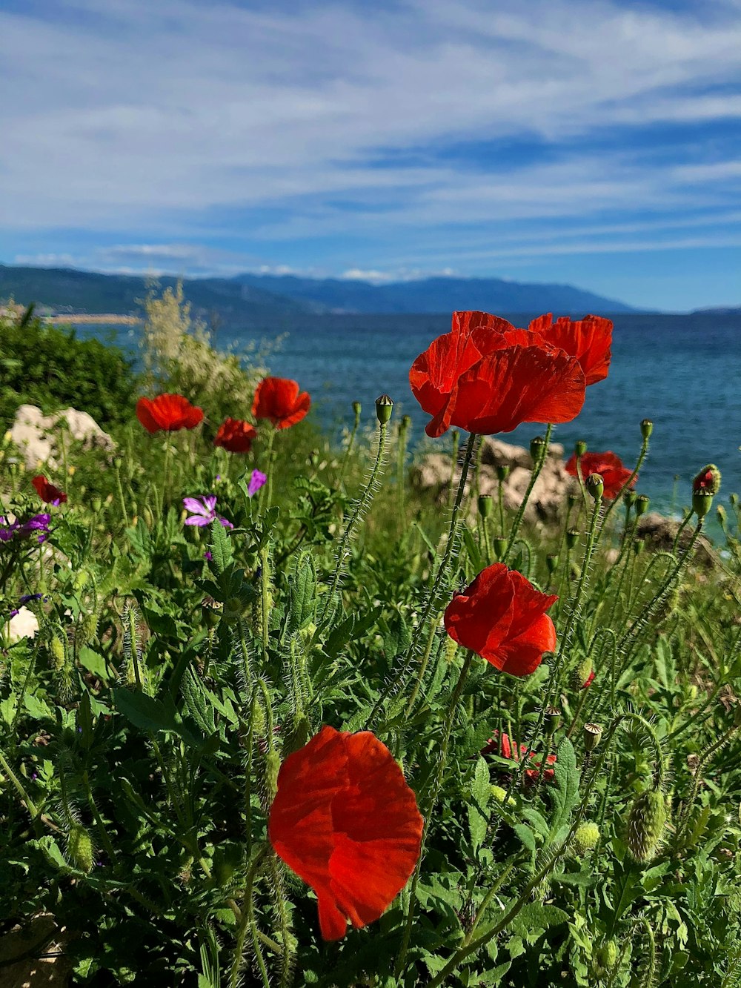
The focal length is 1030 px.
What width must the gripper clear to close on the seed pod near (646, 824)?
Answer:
Roughly 0.016 metres
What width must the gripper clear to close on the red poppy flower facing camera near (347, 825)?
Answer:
Roughly 0.069 metres
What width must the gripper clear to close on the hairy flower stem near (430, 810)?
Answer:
Roughly 0.003 metres
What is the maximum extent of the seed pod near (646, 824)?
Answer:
Roughly 0.030 metres
